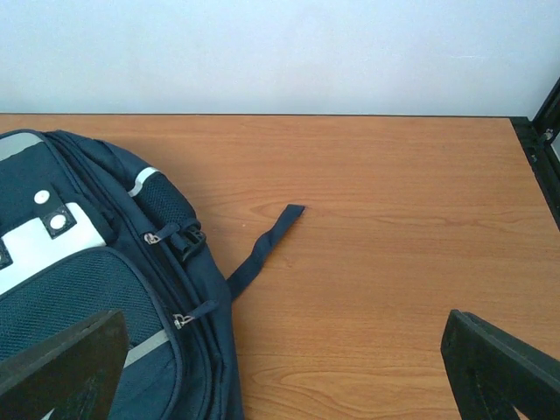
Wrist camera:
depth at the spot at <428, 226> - 39.8 cm.
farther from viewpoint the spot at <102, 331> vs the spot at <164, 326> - The spot at <164, 326>.
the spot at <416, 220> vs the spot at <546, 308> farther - The spot at <416, 220>.
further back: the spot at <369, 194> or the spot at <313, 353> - The spot at <369, 194>.
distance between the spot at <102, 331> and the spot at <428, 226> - 38.2 cm.
